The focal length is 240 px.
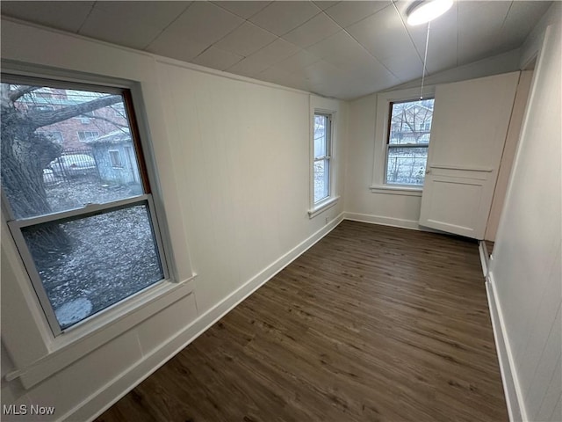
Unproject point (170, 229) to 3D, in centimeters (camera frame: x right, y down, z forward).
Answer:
(-74, 13, 158)

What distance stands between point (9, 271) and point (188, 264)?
2.87 feet

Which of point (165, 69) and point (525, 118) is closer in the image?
point (165, 69)

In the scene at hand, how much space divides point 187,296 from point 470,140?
3.61m

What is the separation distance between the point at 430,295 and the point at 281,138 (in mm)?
2111

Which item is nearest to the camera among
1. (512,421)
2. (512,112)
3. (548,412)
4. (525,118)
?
(548,412)

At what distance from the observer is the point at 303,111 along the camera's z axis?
9.00ft

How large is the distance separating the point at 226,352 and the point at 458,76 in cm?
408

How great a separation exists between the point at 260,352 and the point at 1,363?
131 cm

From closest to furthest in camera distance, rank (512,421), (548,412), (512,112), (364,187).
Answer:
(548,412) → (512,421) → (512,112) → (364,187)

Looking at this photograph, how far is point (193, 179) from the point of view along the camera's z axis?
1.69 metres

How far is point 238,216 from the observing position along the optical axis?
2107mm

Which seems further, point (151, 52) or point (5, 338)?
point (151, 52)

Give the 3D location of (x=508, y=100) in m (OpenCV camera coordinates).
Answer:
(2.54, -1.23, 2.63)

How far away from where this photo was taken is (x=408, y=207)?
12.4 feet

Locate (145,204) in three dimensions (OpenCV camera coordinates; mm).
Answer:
(-872, -42, 1515)

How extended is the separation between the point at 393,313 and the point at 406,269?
2.70ft

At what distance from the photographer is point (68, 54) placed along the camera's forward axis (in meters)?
1.05

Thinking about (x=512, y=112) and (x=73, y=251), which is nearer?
(x=73, y=251)

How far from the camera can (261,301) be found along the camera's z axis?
7.39ft

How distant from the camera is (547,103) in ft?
4.98

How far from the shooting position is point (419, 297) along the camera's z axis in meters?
2.20

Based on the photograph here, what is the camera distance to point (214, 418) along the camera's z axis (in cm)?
131
